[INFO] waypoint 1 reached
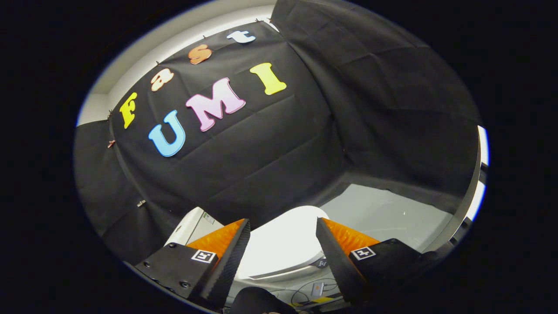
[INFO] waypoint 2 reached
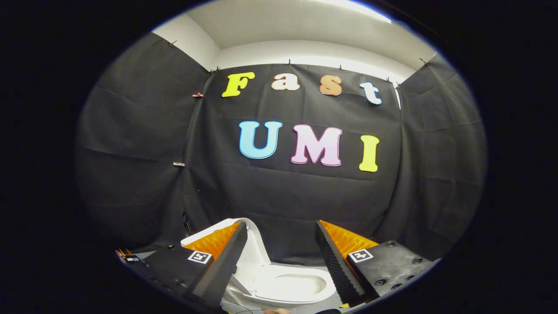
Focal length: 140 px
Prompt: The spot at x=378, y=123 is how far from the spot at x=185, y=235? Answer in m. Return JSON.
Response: {"answer_m": 2.067}

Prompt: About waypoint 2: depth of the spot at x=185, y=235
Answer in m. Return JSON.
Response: {"answer_m": 0.948}

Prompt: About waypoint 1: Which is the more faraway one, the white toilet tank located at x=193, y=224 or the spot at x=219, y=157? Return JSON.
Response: {"answer": "spot at x=219, y=157"}

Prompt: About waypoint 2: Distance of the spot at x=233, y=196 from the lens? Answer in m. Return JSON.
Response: {"answer_m": 0.957}

